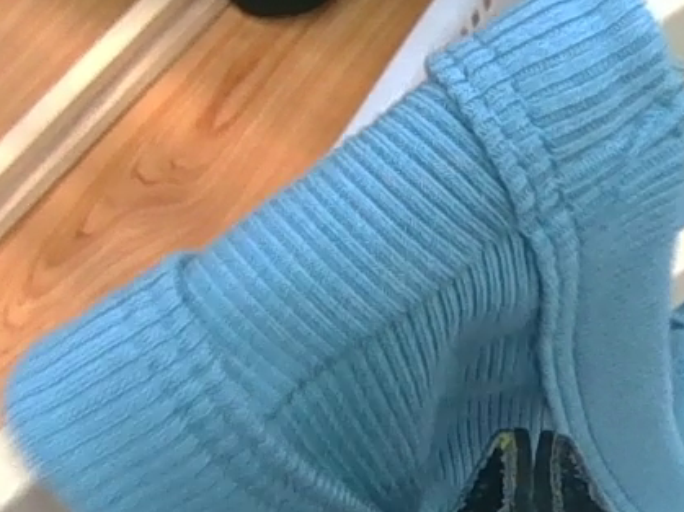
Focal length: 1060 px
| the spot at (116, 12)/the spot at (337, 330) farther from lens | The spot at (116, 12) |
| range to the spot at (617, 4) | 9.6 cm |
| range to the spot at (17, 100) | 59.8 cm |
